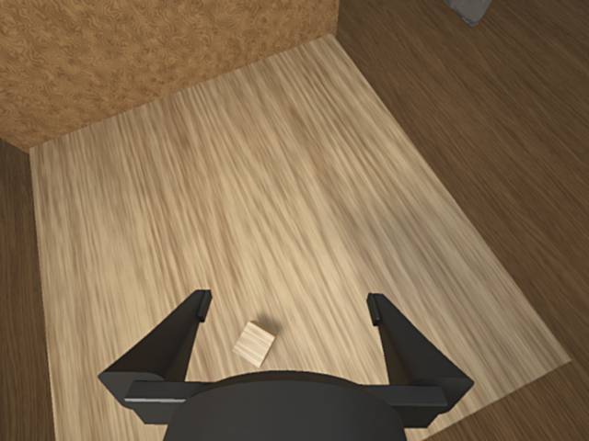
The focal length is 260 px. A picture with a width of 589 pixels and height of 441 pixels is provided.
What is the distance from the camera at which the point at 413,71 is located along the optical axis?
1325mm

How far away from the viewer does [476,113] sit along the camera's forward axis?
1217mm

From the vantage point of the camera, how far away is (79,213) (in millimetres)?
462

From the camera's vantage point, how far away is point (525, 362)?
34.5cm

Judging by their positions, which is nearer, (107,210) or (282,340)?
(282,340)

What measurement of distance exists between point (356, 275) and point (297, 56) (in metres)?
0.469

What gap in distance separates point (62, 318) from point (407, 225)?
1.829ft

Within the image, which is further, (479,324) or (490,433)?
(490,433)

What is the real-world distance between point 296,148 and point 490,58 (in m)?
1.470

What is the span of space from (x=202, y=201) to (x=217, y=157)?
90 mm

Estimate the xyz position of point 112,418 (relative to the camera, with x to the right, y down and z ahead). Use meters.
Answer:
(-0.246, 0.269, 0.353)

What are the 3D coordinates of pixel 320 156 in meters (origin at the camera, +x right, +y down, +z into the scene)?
(0.047, -0.115, 0.469)

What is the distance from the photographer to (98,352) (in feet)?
1.256

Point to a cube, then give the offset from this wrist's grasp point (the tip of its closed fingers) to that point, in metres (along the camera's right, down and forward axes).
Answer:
(255, 343), offset (-0.048, 0.122, 0.208)

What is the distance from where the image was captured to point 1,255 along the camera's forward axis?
1128 mm

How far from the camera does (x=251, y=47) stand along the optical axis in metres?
0.526

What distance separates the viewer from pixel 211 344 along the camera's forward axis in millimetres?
376

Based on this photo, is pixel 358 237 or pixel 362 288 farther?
pixel 358 237
